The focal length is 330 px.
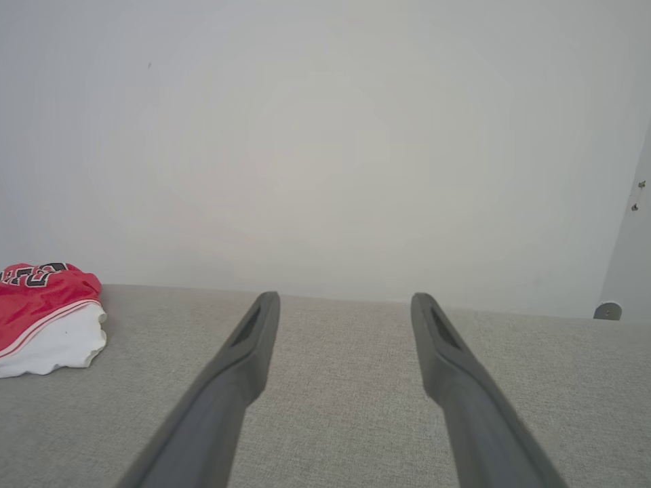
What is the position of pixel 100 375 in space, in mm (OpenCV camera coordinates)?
(-222, 129, 333)

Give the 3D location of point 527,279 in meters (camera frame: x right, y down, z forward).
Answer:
(0.346, 0.062, 0.558)

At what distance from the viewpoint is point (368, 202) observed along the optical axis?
573 millimetres

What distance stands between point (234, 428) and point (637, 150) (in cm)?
61.9

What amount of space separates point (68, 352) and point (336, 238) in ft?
1.335

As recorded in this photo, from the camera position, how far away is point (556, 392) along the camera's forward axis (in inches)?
10.60

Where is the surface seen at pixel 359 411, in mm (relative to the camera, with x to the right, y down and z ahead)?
(27, 133, 263)

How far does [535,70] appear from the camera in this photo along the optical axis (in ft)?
1.433

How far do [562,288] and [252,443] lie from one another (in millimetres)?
552

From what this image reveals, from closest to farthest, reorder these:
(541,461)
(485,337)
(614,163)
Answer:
(541,461), (485,337), (614,163)

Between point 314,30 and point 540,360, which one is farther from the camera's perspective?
point 314,30

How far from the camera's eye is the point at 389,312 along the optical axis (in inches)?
16.54

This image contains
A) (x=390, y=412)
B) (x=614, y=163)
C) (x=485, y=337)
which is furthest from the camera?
(x=614, y=163)

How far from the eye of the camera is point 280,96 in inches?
20.99

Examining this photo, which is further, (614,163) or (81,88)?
(81,88)

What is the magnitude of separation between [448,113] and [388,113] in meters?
0.089

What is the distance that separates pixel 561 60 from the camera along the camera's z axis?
42.4 centimetres

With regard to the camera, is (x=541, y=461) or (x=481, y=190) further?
(x=481, y=190)

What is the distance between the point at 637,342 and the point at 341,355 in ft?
1.032

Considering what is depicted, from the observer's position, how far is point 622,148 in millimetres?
447

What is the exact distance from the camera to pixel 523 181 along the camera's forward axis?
0.501 m

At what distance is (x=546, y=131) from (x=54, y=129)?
2.874ft

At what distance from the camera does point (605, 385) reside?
27.4 centimetres
